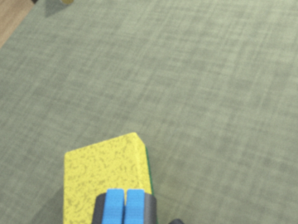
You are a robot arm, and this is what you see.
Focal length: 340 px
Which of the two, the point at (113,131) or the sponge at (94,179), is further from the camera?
Farther: the point at (113,131)
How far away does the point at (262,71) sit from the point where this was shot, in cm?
The depth is 28.5 cm.
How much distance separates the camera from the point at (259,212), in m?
Roughly 0.227 m from the viewpoint.
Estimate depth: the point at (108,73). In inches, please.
The camera is 13.6 in from the point at (108,73).
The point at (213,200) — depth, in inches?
That's 9.5 in.
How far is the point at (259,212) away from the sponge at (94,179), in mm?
Somewhere around 119 mm.
